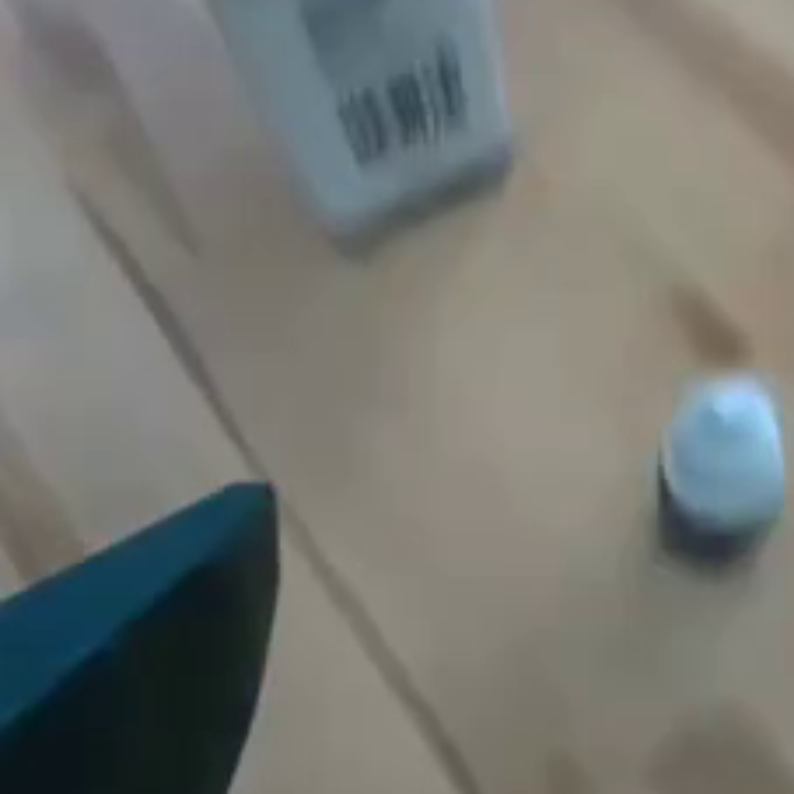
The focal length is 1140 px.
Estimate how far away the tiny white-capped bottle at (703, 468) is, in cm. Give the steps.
Physical size ≈ 1.8 cm
Edge pixels: (659, 468), (781, 468)
Apparent size = 781 - 659 = 122 px
Distance from the camera = focal length · physical size / apparent size = 1140 · 1.8 / 122 = 16.8 cm
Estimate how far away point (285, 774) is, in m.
0.181
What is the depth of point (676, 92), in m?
0.241
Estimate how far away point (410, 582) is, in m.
0.195
